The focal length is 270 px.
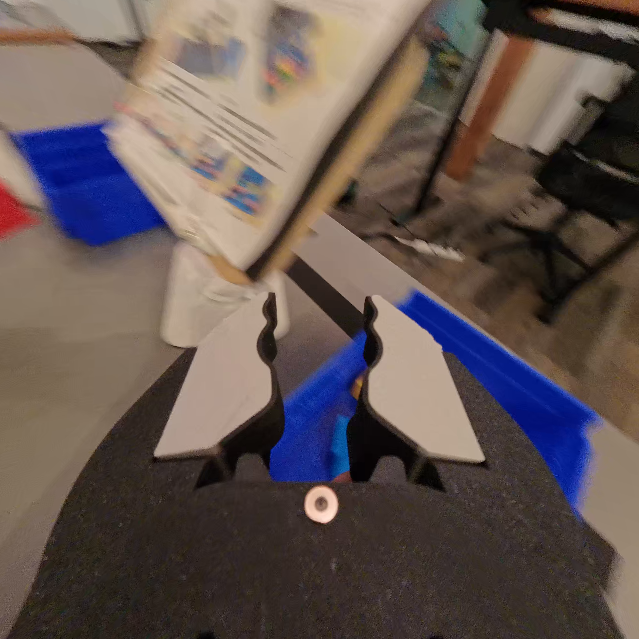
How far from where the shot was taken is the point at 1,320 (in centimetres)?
35.7

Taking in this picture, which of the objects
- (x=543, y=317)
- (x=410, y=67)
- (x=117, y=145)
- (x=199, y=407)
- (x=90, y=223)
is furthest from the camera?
(x=543, y=317)

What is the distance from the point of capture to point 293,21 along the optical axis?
212mm

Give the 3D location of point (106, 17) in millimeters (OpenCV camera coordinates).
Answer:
(-2672, -3786, 3361)

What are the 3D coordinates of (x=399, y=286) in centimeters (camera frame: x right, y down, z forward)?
(14.2, -5.8, 47.6)

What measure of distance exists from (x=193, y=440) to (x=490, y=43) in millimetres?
1897

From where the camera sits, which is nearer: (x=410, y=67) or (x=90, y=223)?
(x=410, y=67)

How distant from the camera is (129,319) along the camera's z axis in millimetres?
379

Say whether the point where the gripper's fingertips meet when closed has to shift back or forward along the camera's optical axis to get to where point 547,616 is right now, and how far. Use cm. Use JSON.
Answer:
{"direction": "back", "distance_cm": 10.5}

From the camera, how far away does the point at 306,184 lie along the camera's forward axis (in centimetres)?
19.5

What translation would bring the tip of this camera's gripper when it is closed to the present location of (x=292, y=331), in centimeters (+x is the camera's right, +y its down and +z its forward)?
(-4.1, 2.9, 25.4)

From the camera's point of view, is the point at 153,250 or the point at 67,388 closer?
the point at 67,388

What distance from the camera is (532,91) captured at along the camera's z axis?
2679mm

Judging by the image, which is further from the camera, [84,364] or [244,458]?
[84,364]

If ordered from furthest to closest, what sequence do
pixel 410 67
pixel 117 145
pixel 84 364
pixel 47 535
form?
pixel 84 364 > pixel 117 145 > pixel 47 535 > pixel 410 67

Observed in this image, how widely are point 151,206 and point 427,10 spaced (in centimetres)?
46.7

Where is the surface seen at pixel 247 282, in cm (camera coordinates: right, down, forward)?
(-6.1, -3.1, 22.6)

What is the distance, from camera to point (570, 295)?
4.819 ft

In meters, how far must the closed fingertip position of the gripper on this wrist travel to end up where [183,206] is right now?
0.186

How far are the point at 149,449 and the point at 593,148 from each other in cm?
222.9

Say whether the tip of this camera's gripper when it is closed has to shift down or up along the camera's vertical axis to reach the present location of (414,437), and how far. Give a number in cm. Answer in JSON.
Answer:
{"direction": "down", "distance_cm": 3.9}

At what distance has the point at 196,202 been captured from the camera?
0.797 ft

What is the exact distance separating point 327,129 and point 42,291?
1.526ft

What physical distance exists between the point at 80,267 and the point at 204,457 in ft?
1.701

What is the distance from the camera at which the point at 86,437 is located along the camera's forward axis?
28.8 cm

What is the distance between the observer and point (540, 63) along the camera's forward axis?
8.355 feet

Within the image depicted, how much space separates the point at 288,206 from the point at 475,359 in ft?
0.882
